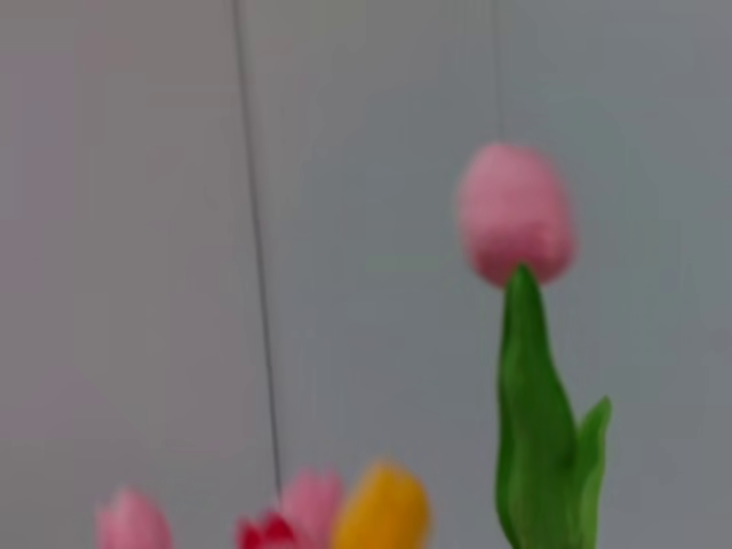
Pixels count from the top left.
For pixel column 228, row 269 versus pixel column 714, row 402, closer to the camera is pixel column 714, row 402.
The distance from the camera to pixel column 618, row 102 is 587 mm.
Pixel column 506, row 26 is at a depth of 659 mm.
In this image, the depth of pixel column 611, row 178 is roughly 599 mm.
